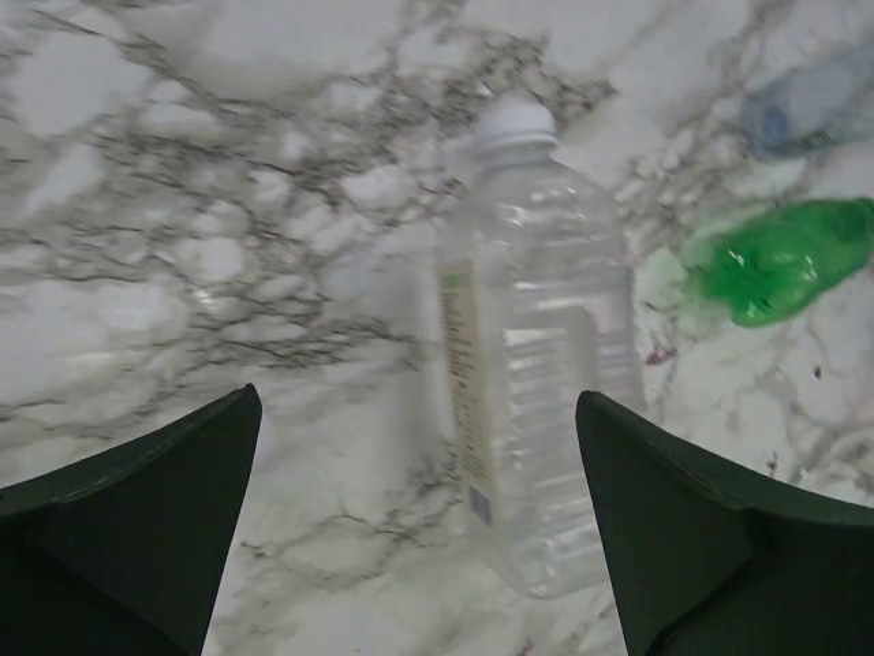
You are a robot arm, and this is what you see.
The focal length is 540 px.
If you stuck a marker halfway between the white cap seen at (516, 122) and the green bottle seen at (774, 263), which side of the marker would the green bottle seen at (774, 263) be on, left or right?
right
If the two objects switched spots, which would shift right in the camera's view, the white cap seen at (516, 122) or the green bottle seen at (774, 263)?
the white cap
